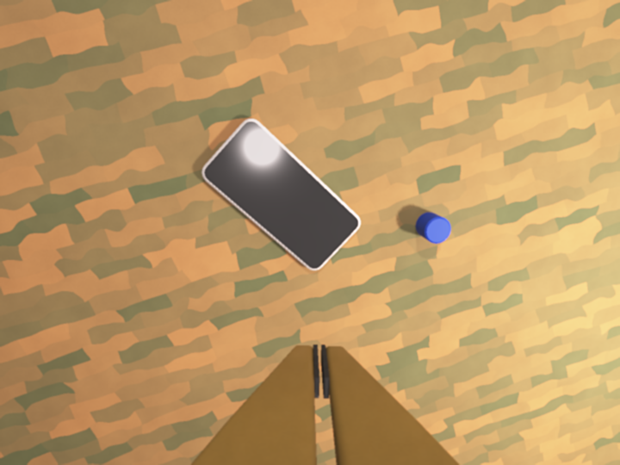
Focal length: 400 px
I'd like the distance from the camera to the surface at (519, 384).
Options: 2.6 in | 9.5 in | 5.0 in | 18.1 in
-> 18.1 in
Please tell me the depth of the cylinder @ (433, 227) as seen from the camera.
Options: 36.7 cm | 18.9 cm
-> 36.7 cm
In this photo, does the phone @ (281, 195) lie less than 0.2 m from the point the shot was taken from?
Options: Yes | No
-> No
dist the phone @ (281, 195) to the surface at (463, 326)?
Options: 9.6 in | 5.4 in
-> 9.6 in
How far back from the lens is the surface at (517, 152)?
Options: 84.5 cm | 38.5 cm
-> 38.5 cm
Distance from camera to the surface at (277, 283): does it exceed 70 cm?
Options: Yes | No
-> No
